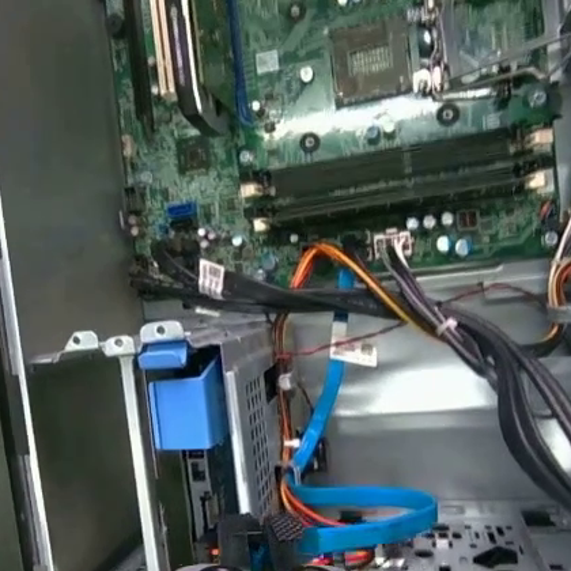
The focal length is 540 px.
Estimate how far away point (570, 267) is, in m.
0.26
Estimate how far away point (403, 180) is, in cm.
29.4
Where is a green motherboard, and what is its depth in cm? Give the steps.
Position in the image: (348, 142)
Edge pixels: (123, 141), (552, 141)
Size in the image = 552 - 123 = 429 px
Real size: about 24.3 cm
Distance = focal length * real size / size in the image = 540 * 24.3 / 429 = 30.6 cm
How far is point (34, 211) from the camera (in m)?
0.24
